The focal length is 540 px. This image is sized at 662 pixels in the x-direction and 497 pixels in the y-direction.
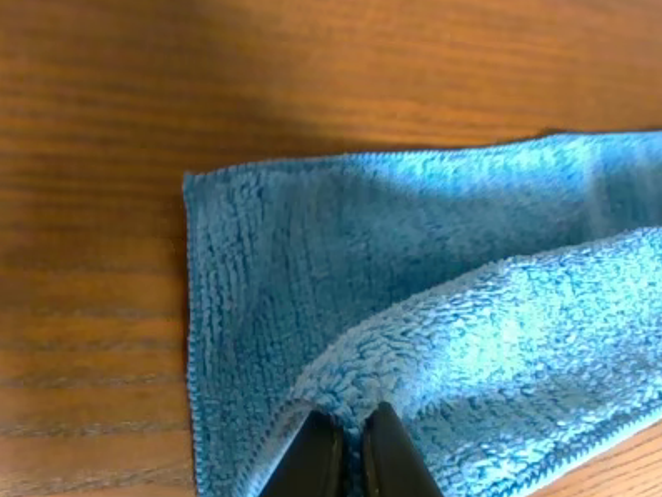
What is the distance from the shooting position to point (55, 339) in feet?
0.502

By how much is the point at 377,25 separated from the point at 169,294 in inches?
5.05

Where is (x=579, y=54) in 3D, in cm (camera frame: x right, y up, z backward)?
(12.2, 9.6, -25.9)

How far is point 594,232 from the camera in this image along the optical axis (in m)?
0.239

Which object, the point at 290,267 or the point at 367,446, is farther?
the point at 290,267

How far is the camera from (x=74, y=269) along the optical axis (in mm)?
156

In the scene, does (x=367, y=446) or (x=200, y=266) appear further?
(x=200, y=266)

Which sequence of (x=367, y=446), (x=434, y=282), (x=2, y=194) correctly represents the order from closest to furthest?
(x=367, y=446)
(x=2, y=194)
(x=434, y=282)

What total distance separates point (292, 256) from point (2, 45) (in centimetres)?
10.3

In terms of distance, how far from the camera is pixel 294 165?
0.585 feet

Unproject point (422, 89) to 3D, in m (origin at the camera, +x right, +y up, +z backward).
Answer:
(0.037, 0.064, -0.215)

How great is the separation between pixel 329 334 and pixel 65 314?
7.7cm

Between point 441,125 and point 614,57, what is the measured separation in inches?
4.90

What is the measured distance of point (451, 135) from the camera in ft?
0.720

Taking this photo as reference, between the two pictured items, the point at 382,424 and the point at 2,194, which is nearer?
the point at 382,424

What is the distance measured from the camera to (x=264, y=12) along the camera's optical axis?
0.618 feet

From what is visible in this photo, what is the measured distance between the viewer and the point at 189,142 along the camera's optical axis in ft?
0.569

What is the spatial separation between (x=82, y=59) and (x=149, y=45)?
2.0 cm

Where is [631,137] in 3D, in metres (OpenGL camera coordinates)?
(0.151, 0.056, -0.264)

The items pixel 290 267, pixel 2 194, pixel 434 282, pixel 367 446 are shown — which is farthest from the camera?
pixel 434 282

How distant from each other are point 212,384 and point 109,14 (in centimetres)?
11.8

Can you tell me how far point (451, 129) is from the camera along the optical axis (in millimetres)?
220

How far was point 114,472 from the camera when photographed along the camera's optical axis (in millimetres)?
156
